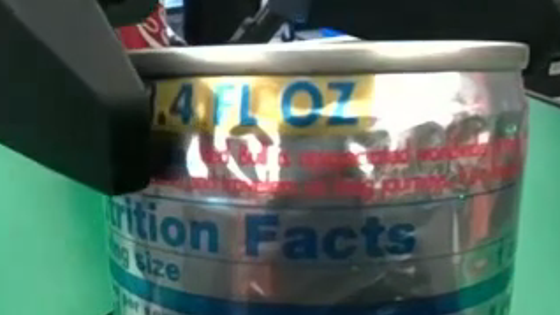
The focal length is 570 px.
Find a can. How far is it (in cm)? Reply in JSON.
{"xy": [314, 241], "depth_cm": 6.1}
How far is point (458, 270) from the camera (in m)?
0.065
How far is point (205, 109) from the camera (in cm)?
6.2
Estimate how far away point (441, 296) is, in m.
0.064
